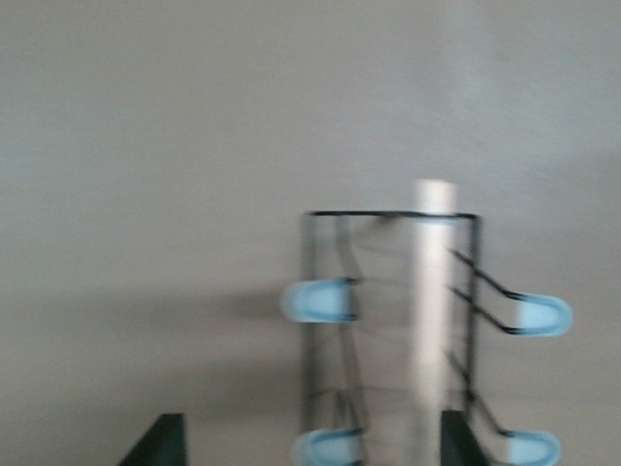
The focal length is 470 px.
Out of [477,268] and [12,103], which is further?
[12,103]

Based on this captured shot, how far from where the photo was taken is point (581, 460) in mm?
361

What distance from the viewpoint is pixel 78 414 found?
1.290ft

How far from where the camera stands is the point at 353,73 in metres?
0.36

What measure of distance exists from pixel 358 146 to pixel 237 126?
0.310 feet

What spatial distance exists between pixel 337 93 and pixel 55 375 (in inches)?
12.57

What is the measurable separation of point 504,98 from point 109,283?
0.34m

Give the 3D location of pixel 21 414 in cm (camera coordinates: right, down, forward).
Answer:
(-23.6, 14.8, 39.7)

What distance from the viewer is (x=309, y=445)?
29.6cm

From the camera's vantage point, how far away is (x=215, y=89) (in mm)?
372

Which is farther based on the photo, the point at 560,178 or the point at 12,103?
the point at 12,103

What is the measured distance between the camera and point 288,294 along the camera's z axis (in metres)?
0.38

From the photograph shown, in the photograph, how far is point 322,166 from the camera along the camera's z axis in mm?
368

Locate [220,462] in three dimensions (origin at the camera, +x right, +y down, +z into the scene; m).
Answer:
(-0.074, 0.189, 0.386)

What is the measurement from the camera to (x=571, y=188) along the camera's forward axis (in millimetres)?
352

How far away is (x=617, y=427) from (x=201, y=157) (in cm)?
39.5

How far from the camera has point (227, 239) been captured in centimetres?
37.7

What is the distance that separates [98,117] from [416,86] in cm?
24.7

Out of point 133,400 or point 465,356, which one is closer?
point 465,356

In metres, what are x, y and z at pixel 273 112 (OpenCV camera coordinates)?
(-0.028, -0.092, 0.369)

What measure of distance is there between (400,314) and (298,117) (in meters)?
0.17
